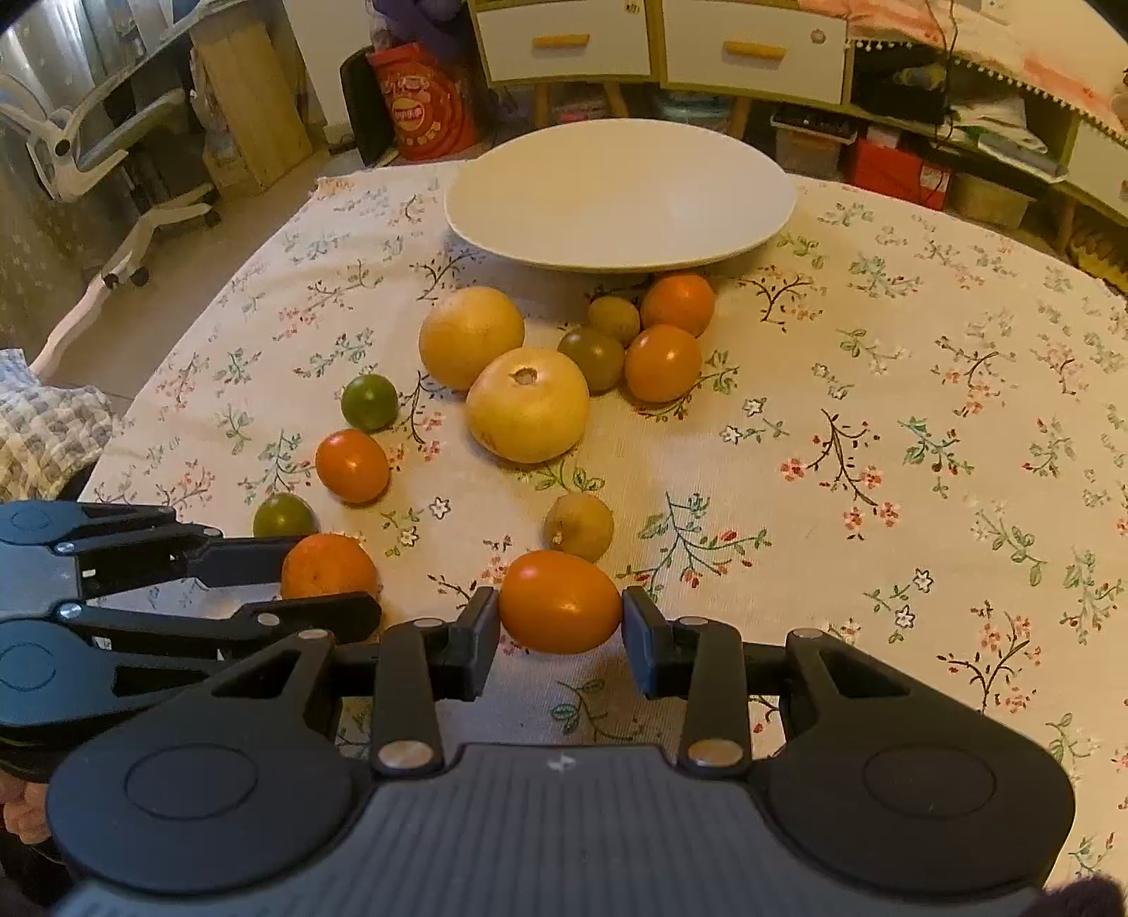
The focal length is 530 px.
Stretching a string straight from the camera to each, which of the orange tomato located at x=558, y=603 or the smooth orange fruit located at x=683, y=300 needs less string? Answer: the orange tomato
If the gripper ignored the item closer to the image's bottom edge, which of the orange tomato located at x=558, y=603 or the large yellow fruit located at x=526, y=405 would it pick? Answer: the large yellow fruit
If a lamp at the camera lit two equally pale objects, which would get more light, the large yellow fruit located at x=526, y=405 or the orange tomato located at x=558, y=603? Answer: the orange tomato
